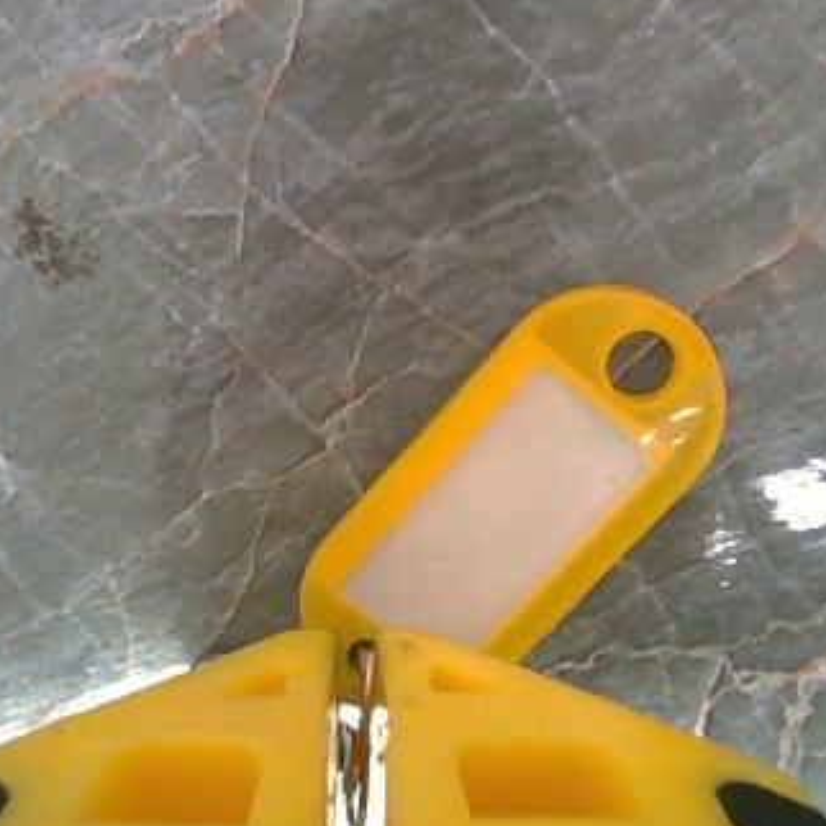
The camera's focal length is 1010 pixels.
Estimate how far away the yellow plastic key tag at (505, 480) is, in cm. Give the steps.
True size ≈ 2.2 cm
Endpoints: (435, 416), (603, 569)
Apparent size = √((603 − 435)² + (569 − 416)²) = 227 px
Depth = focal length × true size / apparent size = 1010 × 2.2 / 227 = 9.8 cm
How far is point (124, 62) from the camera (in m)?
0.091
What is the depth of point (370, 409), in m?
0.096
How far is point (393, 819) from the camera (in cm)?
6.1
